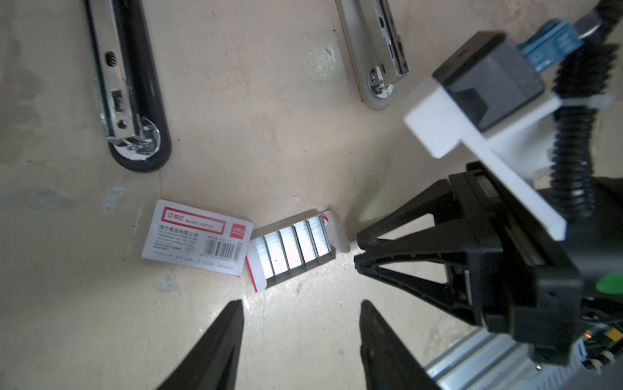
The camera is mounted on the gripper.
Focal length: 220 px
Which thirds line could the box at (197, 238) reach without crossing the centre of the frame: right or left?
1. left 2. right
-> 1.
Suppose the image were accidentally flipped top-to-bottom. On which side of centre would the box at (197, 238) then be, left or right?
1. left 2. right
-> 1.
